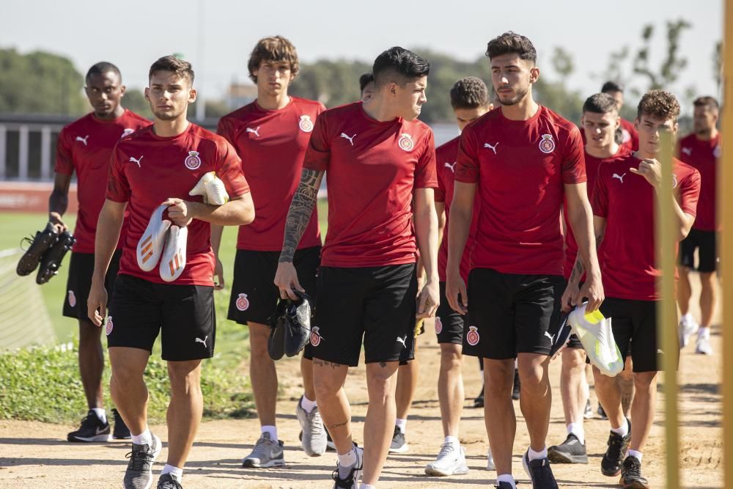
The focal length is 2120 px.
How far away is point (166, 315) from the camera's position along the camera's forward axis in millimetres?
11609

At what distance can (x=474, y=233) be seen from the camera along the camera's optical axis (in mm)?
12727

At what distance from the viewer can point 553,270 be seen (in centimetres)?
1170

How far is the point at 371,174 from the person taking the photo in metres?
11.3

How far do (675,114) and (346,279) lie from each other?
254cm

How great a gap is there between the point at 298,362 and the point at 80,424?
740 cm

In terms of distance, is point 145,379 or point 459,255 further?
point 145,379

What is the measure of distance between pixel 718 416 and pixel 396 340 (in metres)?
6.62

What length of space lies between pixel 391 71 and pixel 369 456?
206cm

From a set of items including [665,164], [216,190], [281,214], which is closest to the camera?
[665,164]

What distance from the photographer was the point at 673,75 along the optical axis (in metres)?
78.1

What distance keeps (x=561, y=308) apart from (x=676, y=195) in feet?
4.55

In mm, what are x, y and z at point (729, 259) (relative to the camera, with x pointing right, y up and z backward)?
(978, -39, -5703)

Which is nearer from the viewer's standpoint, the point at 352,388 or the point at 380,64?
the point at 380,64

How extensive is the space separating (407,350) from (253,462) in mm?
2499

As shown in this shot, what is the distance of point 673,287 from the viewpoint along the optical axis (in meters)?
5.82

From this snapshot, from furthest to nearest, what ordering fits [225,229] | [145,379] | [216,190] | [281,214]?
[225,229] > [145,379] > [281,214] > [216,190]

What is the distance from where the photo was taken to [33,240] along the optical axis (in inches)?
628

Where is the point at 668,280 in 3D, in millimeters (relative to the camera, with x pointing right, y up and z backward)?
(811, -96, -5680)

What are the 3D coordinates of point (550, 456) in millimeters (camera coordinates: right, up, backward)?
(1232, -1421, -14211)

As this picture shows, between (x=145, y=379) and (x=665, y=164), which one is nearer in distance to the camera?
(x=665, y=164)

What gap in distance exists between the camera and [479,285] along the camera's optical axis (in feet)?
38.8

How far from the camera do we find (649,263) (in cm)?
1262
